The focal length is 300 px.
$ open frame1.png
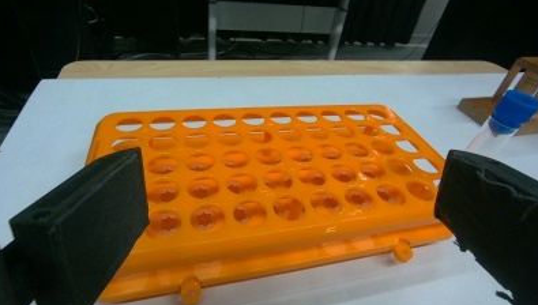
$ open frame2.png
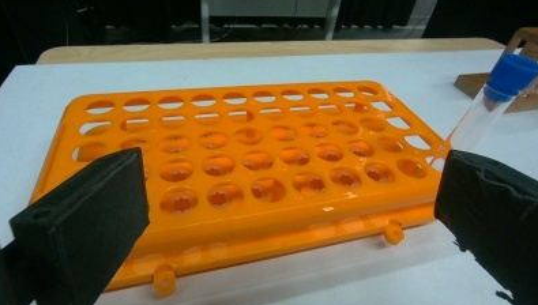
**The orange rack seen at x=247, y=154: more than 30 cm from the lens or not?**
no

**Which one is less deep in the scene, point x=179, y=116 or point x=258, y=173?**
point x=258, y=173

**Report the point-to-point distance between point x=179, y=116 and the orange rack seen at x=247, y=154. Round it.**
6 cm

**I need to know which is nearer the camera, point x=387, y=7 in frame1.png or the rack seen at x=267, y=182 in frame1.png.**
the rack seen at x=267, y=182 in frame1.png

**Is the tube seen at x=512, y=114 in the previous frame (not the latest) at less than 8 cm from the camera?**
no

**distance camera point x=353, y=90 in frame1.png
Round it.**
40 cm

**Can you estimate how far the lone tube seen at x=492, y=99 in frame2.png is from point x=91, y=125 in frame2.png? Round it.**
23 cm

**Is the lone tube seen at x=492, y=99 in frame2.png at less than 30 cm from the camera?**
yes

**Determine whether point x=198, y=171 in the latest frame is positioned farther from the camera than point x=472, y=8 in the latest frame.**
no

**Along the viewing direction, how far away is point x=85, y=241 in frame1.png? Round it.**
6 cm

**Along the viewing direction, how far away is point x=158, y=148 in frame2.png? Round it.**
17 cm

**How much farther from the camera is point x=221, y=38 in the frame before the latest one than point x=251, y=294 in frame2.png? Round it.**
192 cm

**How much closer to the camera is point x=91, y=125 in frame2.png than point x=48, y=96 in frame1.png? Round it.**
11 cm

